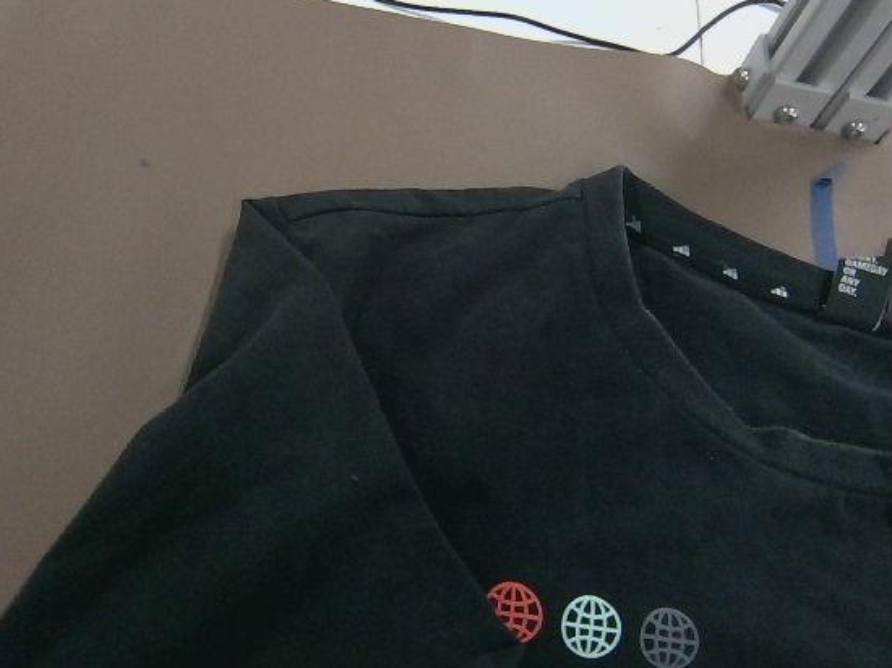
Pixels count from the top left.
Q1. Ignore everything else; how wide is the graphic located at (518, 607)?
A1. 1.2cm

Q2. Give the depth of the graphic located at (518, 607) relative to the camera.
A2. 22.5cm

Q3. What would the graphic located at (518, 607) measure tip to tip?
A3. 1.8cm

